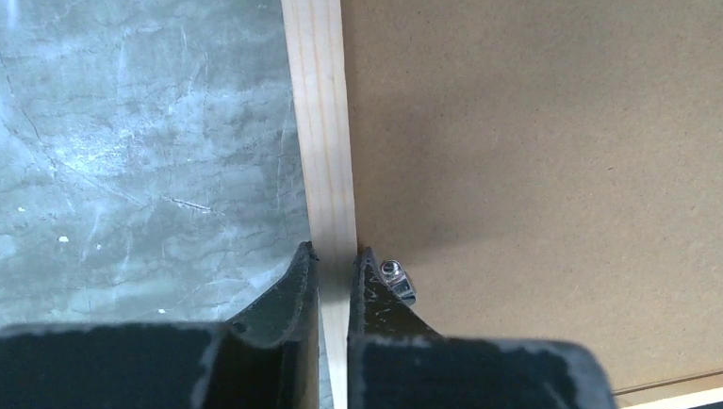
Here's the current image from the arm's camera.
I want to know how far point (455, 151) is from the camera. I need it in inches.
5.7 in
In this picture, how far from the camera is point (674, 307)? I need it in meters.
0.199 m
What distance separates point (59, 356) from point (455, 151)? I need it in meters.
0.130 m
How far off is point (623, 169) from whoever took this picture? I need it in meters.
0.158 m
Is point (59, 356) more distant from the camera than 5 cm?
no
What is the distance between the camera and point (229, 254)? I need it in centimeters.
15.5 cm
